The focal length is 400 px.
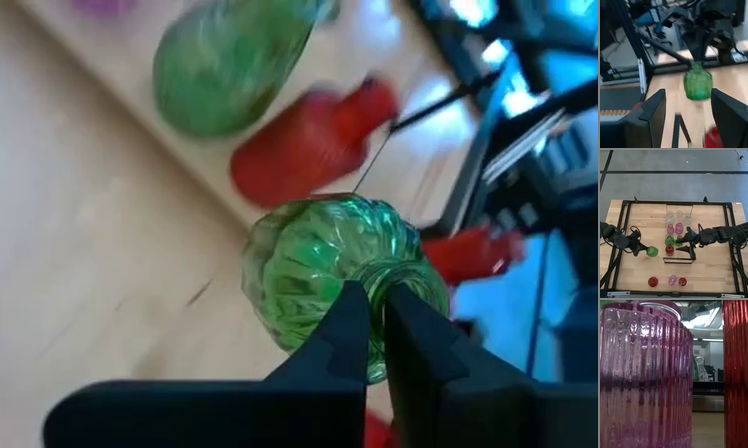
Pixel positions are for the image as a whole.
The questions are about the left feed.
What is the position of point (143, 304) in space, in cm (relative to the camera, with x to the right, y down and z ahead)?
(-10.6, 5.5, 28.4)

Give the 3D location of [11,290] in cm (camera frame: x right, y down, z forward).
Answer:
(-16.5, 3.9, 24.6)

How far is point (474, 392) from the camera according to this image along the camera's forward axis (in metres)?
0.048

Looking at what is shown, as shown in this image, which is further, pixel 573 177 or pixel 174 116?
pixel 573 177

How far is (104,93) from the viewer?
0.306 meters

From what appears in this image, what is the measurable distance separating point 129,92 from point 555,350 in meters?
2.949

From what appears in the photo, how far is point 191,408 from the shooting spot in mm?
36

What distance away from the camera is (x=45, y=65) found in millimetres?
287

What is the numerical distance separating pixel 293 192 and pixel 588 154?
3628mm

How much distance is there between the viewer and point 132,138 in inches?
12.21

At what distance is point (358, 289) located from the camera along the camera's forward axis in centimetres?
9.8

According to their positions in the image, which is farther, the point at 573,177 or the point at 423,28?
the point at 573,177

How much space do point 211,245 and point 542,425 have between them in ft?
1.000

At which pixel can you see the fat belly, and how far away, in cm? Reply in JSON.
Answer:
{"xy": [310, 269], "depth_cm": 14.1}

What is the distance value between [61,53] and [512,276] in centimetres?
255.6

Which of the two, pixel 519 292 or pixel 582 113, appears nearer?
pixel 582 113

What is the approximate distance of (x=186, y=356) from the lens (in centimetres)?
29.2

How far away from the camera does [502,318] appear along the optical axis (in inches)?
84.86
